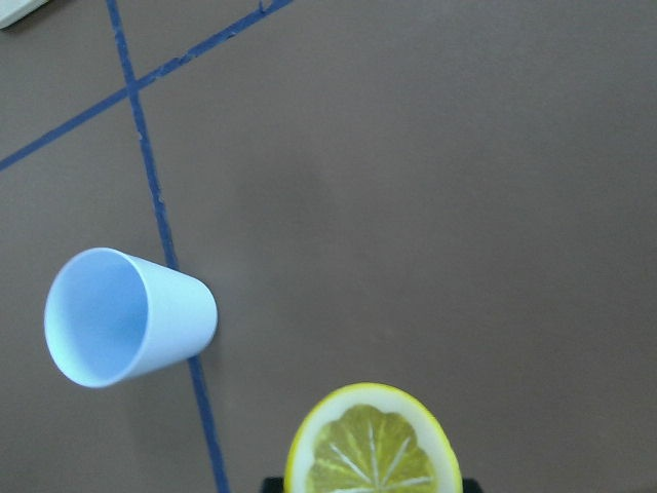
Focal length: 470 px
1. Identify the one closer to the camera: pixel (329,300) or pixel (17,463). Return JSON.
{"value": "pixel (329,300)"}
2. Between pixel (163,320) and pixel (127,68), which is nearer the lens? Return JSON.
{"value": "pixel (163,320)"}
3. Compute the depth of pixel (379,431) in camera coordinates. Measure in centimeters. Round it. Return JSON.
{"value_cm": 13}
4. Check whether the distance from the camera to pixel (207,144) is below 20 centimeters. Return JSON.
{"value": false}
